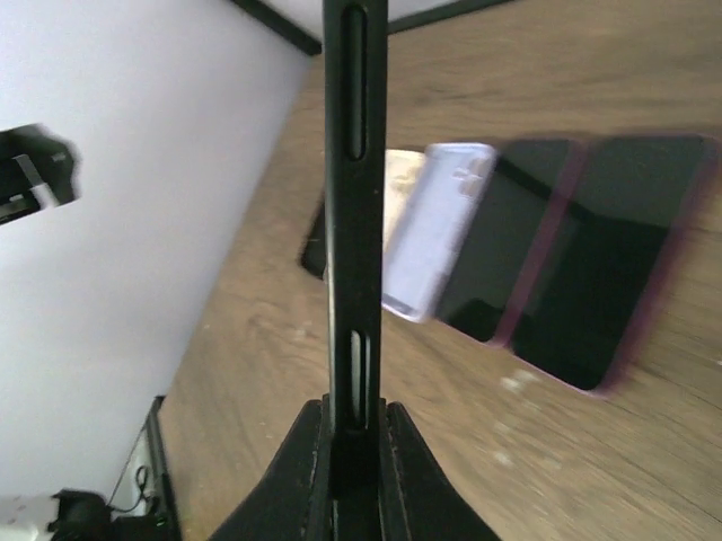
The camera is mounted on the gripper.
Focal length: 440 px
Input: Which is nearer to us in this shot, pixel (285, 204) or pixel (161, 219)?
Output: pixel (285, 204)
Input: Range to pixel (184, 42) in centimetres? Leave out the unit.
Output: 71
Input: Relative to the camera, is pixel (186, 442) nearer than pixel (522, 262)? Yes or no?
Output: no
Input: Checking: how far is pixel (581, 435) from my camera right now in centimetres? Leave out the unit.
Output: 23
Input: What is the distance between the camera and pixel (390, 464) in centimetres? Leave out the unit.
Output: 7
